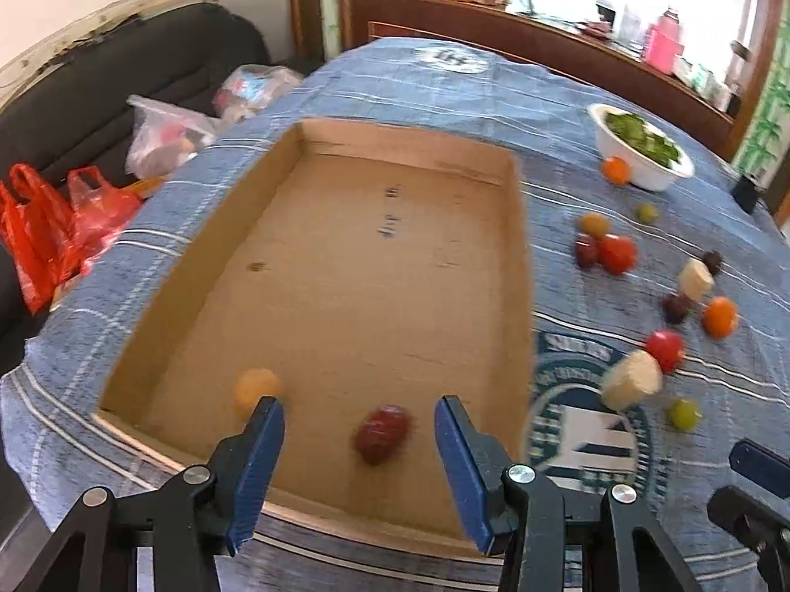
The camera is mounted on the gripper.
Along the viewing direction, how far away is the shallow cardboard box seen at column 521, row 301? No need to be exact.
20 centimeters.

the dark red date seen at column 384, row 432 how wide
No need to be exact.
3 centimeters.

How much distance separates the camera from the dark red date seen at column 384, row 432? No need to be exact.
17 centimeters.

What distance separates the pale chunk seen at column 631, row 379 from the shallow cardboard box seen at column 521, row 301? No need to be exact.
8 centimeters.

